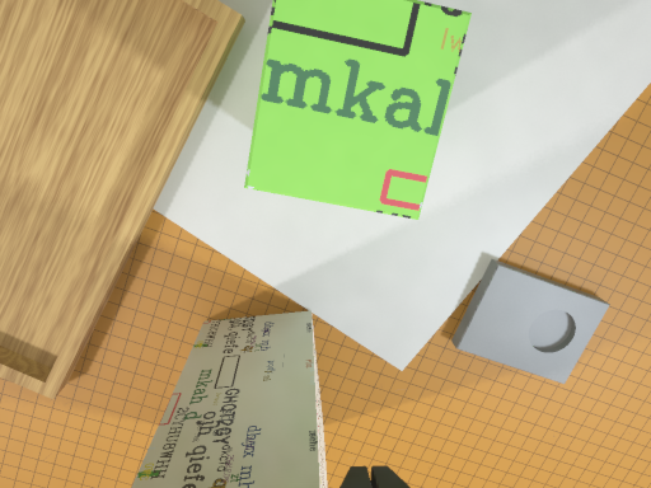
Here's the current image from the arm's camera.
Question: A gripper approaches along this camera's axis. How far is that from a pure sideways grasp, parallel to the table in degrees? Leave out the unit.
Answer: 73

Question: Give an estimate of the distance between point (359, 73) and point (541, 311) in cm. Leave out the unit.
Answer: 19

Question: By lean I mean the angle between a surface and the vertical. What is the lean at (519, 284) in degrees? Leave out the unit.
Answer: 90

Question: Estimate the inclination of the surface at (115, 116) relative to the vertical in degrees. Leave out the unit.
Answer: 90

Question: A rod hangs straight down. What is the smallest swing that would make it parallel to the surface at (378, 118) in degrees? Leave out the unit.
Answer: 90

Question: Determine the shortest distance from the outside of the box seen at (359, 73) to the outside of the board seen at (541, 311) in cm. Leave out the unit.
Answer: 9

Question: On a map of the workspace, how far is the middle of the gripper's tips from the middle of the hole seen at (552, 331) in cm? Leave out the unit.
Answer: 13

